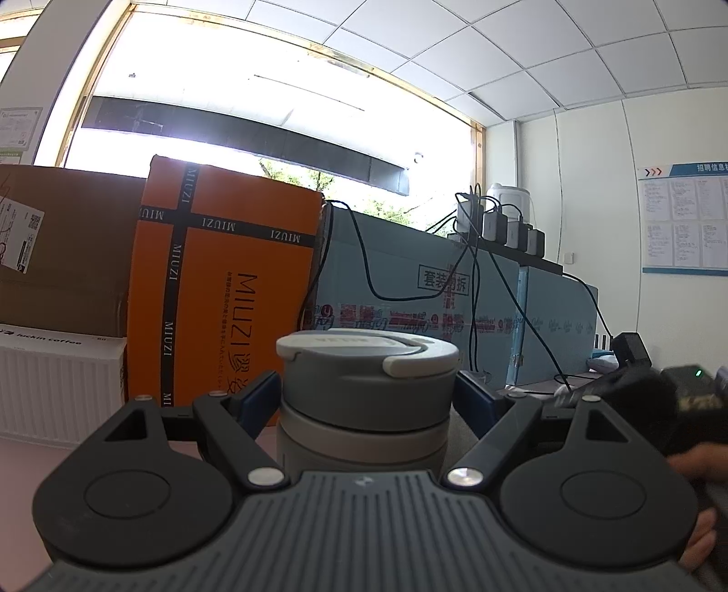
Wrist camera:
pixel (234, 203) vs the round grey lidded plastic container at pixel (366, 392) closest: round grey lidded plastic container at pixel (366, 392)
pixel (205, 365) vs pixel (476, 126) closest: pixel (205, 365)
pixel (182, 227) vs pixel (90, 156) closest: pixel (182, 227)
